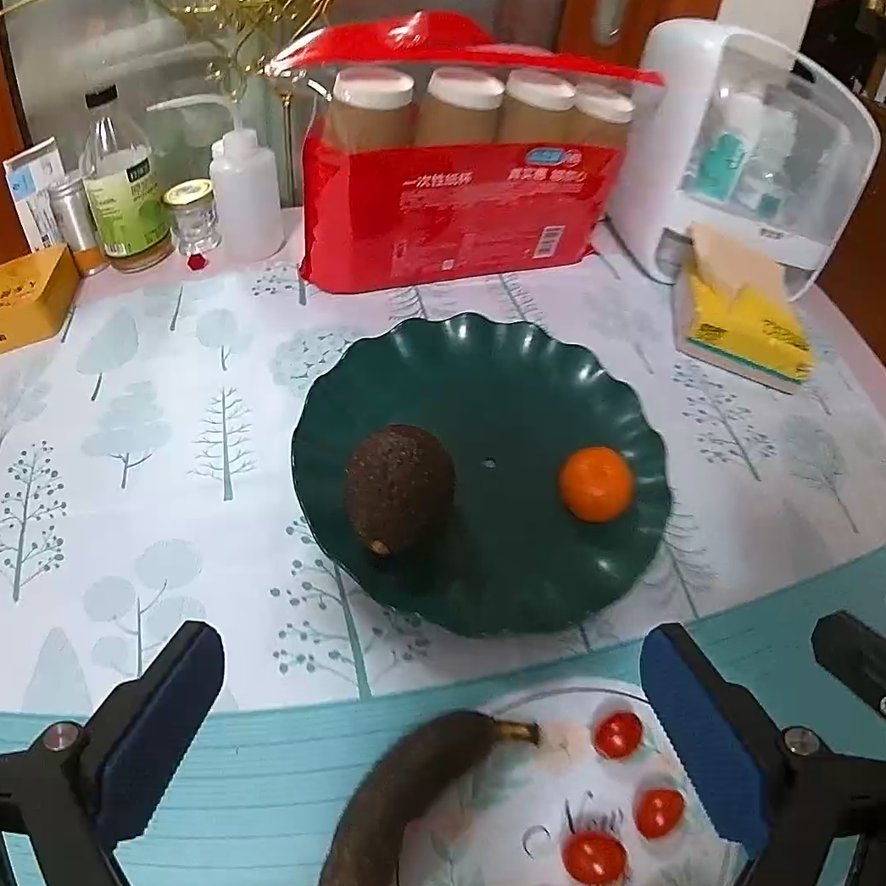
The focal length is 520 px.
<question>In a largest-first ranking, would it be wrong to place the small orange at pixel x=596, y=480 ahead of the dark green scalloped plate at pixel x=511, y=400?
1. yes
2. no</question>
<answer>1</answer>
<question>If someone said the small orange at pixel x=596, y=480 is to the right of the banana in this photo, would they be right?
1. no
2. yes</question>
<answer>2</answer>
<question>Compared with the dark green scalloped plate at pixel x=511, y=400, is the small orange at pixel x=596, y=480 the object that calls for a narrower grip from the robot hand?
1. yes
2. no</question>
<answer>1</answer>
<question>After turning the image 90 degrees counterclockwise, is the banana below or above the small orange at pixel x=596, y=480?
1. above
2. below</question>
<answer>2</answer>
